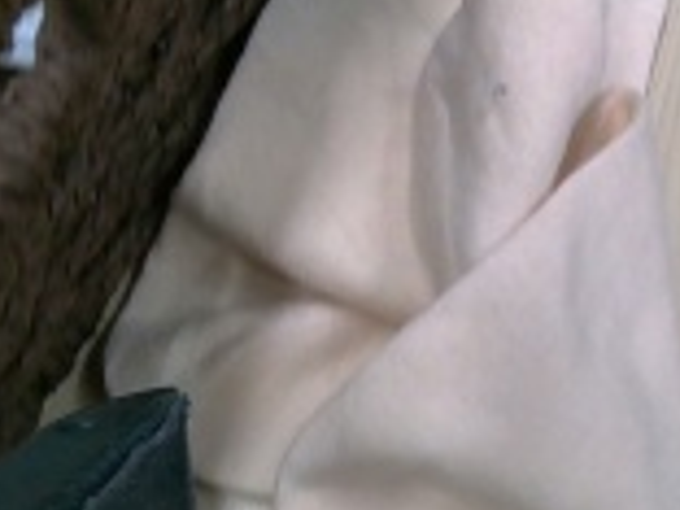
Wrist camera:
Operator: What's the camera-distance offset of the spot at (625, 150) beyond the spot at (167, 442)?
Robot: about 7.5 cm
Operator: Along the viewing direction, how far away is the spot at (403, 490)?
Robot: about 15.9 cm
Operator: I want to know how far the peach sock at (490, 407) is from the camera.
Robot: about 15.1 cm
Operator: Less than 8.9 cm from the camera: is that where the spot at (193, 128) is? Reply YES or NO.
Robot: NO
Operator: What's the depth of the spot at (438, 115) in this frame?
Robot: about 17.2 cm
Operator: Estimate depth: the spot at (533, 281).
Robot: about 15.2 cm
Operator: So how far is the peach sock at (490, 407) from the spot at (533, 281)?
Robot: about 2.2 cm
